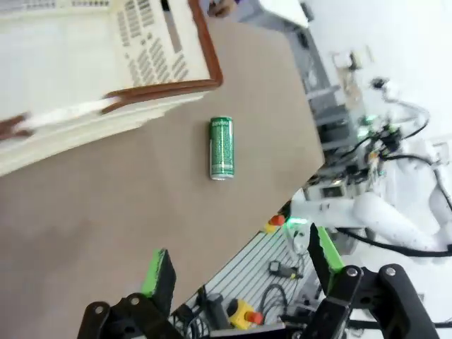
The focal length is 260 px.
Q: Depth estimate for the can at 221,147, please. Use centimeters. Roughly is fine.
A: Around 53cm.
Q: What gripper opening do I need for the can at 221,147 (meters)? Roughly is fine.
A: Around 0.05m.
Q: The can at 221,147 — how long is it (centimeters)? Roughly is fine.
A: Around 13cm.
